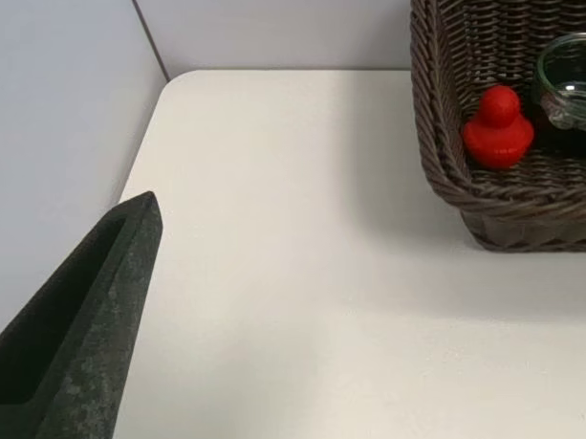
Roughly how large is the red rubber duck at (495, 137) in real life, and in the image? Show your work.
Actual size ≈ 4.9 cm
Opposite edges: (481, 164), (518, 97)
Size in the image = √((518 - 481)² + (164 - 97)²) = 77 px
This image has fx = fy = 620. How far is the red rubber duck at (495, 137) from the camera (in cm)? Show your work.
Depth = focal length · actual size / size in the image = 620 · 4.9 / 77 = 39.5 cm
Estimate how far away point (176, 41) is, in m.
0.506
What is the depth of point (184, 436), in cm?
35.5
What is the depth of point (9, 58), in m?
0.339
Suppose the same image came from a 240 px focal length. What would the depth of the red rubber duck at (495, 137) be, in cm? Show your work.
Depth = focal length · actual size / size in the image = 240 · 4.9 / 77 = 15.3 cm
